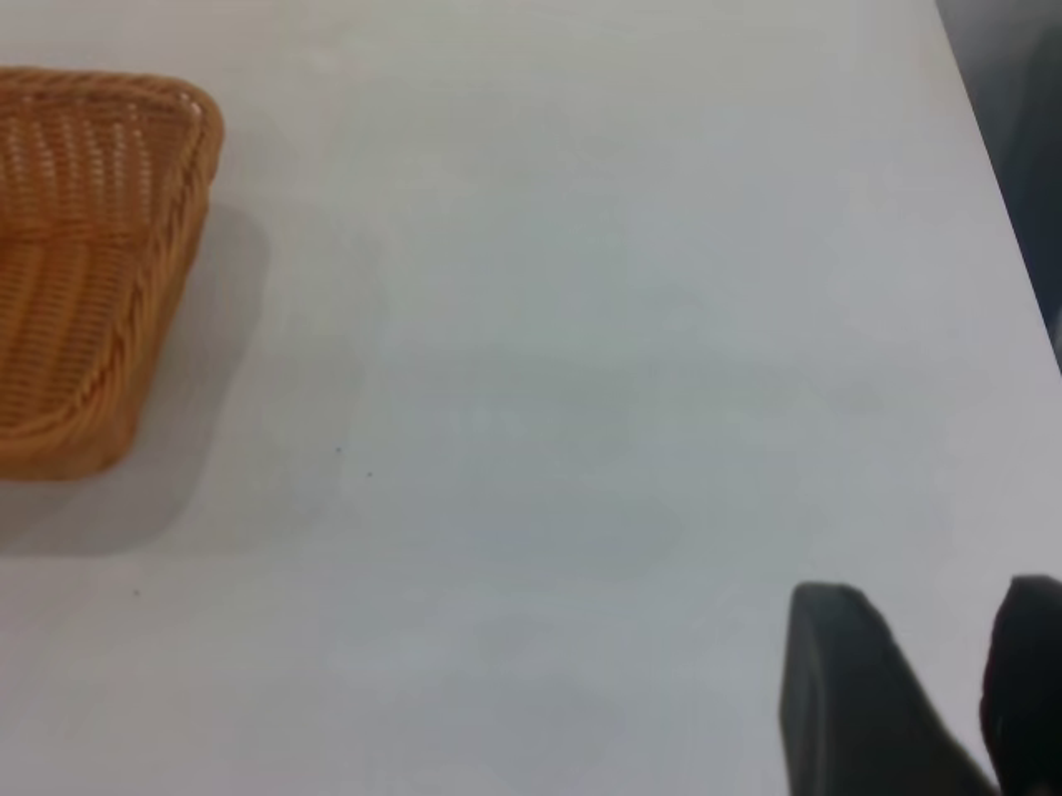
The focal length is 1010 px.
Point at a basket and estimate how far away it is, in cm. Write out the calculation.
Position in the image: (108, 156)
Edges: (112, 75), (112, 463)
Apparent size = 463 - 75 = 388 px
True size ≈ 18.1 cm
Depth = focal length · true size / apparent size = 1010 · 18.1 / 388 = 47.1 cm
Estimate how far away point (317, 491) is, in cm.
46.3
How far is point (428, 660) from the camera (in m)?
0.42
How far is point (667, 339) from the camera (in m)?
0.52
